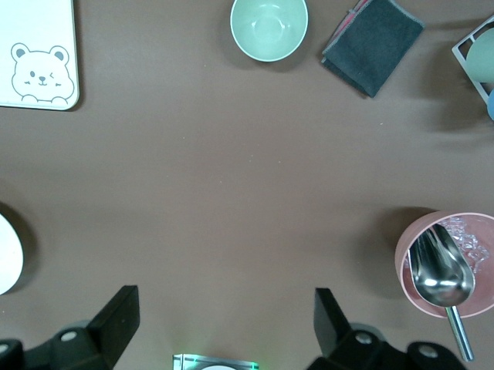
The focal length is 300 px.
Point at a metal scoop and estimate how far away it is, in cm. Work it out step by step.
Position in the image: (444, 269)
Opposite edges: (433, 305), (474, 278)
Apparent size = √((474 - 433)² + (305 - 278)²) = 49 px
Physical size ≈ 8.1 cm
Distance from the camera = focal length × physical size / apparent size = 300 × 8.1 / 49 = 49.6 cm
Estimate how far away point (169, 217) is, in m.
0.595
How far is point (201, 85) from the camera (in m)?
0.534
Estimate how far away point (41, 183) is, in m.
0.590
